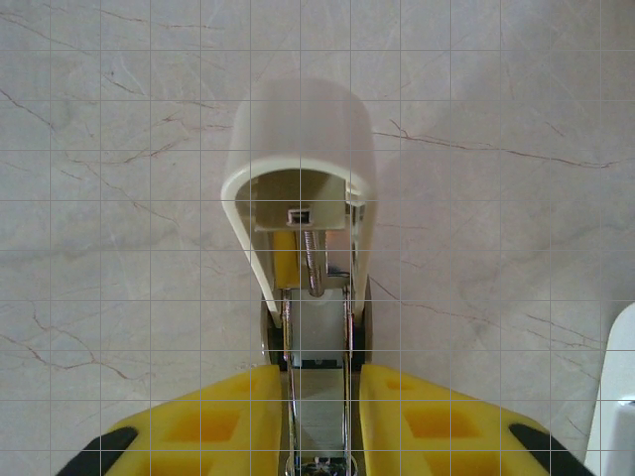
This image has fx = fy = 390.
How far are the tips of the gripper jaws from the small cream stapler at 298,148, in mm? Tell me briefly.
The fingertips are 65 millimeters from the small cream stapler at 298,148.

